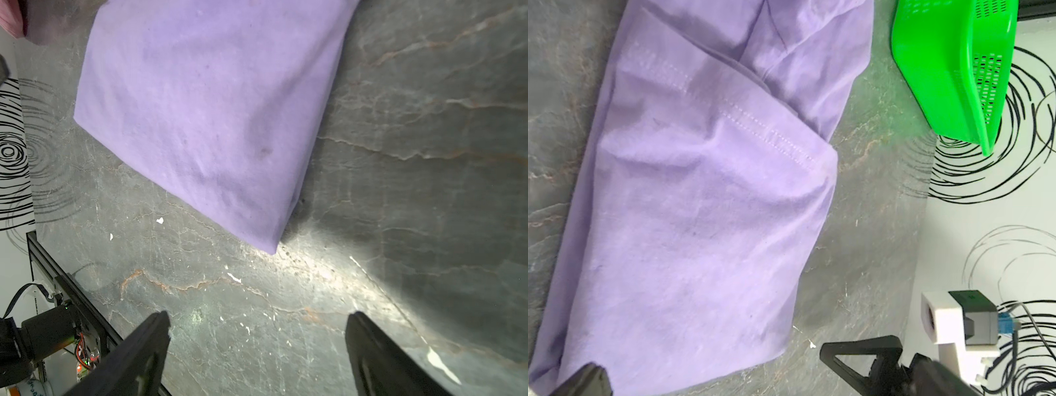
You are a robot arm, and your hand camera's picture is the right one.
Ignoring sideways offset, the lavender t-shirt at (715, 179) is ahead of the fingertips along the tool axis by 4.3 in.
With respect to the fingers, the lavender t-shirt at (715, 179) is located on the left.
